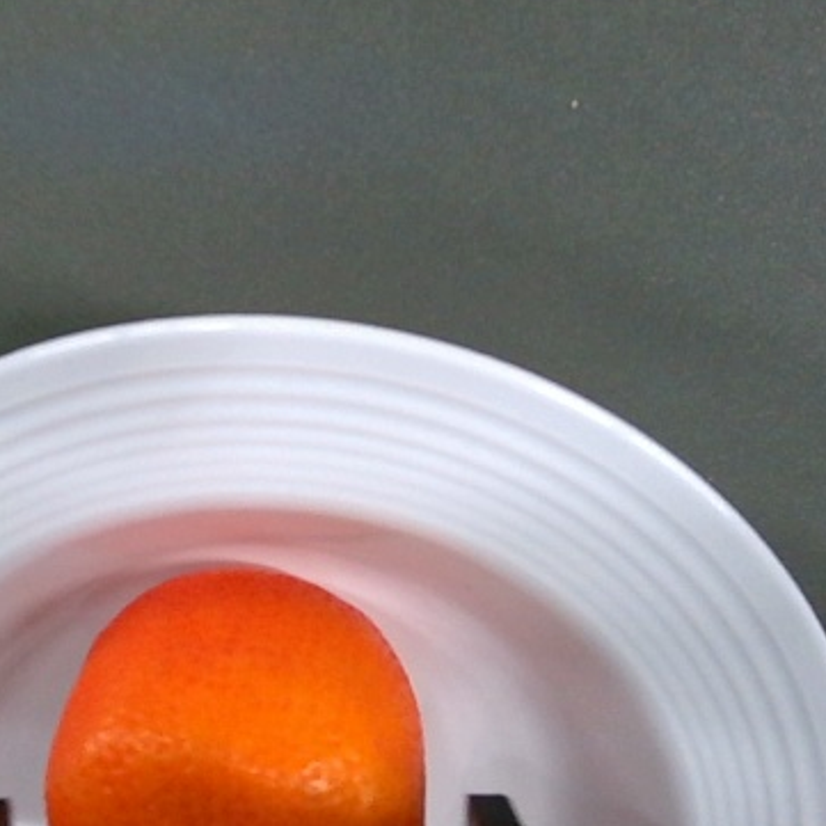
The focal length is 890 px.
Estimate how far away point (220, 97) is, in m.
0.15
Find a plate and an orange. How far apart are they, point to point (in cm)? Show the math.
Plate: at (623, 669), depth ≈ 15.3 cm
Orange: at (236, 760), depth ≈ 12.8 cm
Offset in the image plane ≈ 6.6 cm
Depth offset = 15.3 - 12.8 = 2.5 cm
Straight-line distance = √(offset in the image plane² + depth offset²) = √(6.6² + 2.5²) = 7.1 cm
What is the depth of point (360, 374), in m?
0.13
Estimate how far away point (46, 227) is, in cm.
15.6
